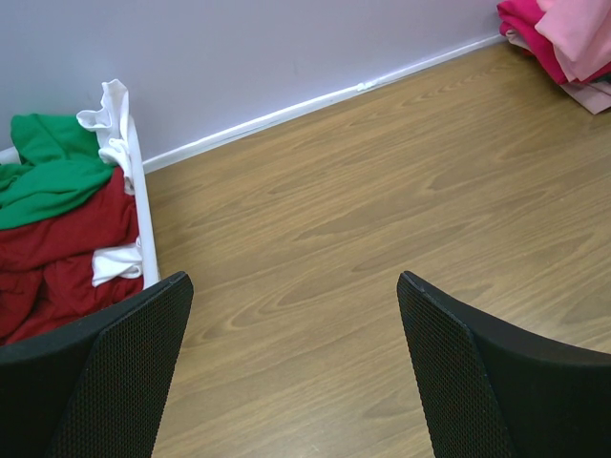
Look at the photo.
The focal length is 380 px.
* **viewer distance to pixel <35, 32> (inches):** 18
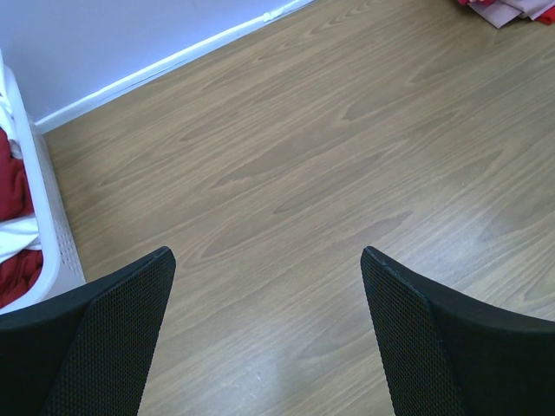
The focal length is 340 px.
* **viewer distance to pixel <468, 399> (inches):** 3
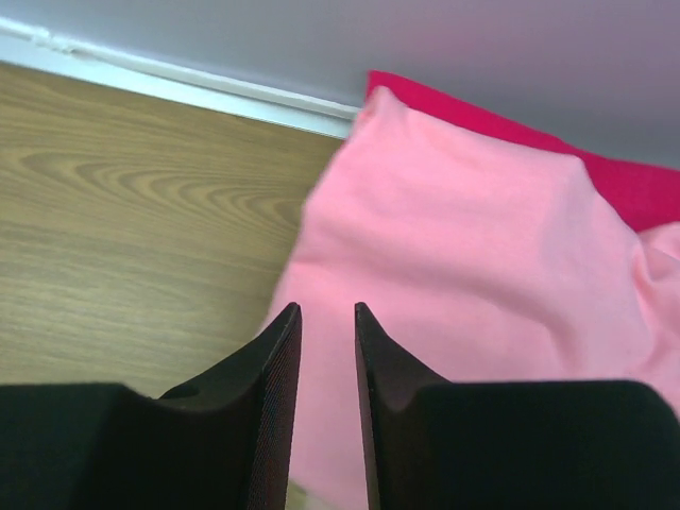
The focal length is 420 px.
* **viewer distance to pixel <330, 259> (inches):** 8
